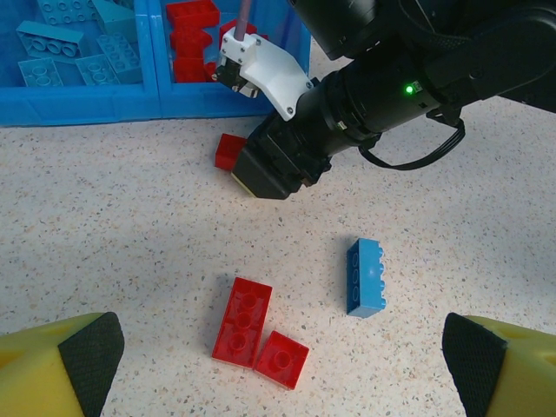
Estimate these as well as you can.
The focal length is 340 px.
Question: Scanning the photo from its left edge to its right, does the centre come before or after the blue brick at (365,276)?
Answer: Before.

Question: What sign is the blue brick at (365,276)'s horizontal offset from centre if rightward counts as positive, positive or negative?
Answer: Positive.

